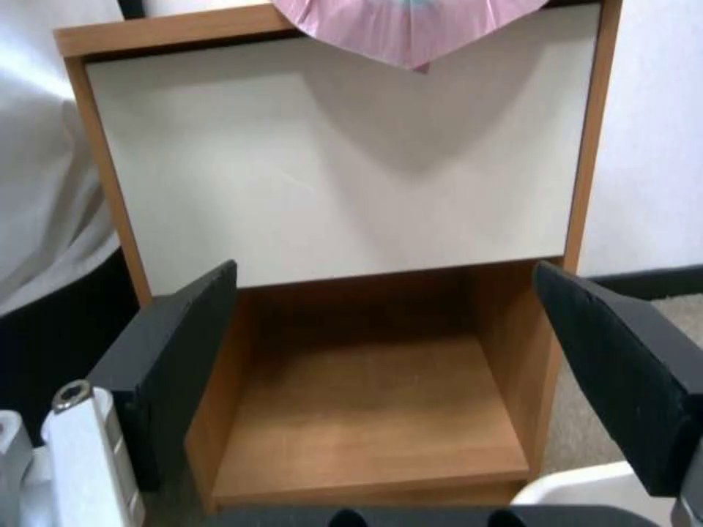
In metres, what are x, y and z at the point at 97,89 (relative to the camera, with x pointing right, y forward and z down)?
(-0.186, 0.259, -0.095)

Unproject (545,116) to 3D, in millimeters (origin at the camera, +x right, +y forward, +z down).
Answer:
(142, 263, -81)

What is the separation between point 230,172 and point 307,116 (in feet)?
0.231

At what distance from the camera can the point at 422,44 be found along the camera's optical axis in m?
0.190

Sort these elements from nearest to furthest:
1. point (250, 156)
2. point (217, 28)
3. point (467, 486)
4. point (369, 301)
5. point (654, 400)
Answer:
point (654, 400) → point (217, 28) → point (250, 156) → point (467, 486) → point (369, 301)

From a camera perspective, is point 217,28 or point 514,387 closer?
point 217,28

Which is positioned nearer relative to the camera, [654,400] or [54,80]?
[654,400]

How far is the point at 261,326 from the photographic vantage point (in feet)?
2.111

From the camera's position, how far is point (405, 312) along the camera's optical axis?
0.639 metres

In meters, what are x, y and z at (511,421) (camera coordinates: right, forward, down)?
(0.205, 0.461, 0.154)

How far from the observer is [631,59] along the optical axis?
53.9 cm

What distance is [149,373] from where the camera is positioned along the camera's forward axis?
0.248ft

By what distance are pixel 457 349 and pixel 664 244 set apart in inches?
16.84

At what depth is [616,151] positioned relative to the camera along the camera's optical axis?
0.588m

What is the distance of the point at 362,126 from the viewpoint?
0.872 ft

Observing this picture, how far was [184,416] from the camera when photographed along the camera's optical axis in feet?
0.295

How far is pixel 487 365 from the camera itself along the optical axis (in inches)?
21.12

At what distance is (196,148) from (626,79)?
0.625 m

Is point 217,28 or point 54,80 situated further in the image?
point 54,80

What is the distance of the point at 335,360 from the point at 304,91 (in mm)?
376

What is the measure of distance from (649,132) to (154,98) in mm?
703

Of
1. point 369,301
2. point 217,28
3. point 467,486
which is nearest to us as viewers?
point 217,28

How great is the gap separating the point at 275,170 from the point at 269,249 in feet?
0.174
